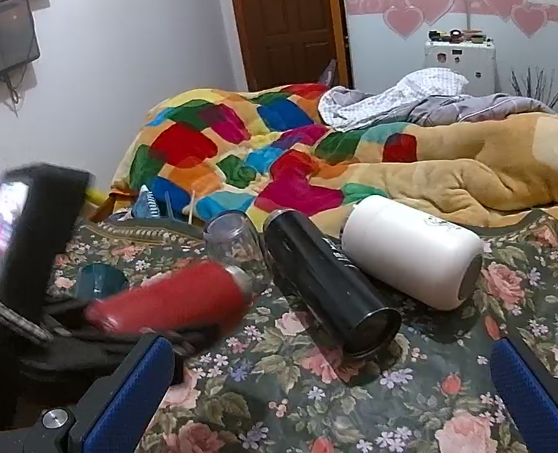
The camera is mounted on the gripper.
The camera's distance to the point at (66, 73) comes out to 142 cm.
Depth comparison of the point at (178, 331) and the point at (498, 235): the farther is the point at (498, 235).
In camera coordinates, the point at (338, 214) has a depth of 65 cm.
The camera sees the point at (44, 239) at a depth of 13 cm.
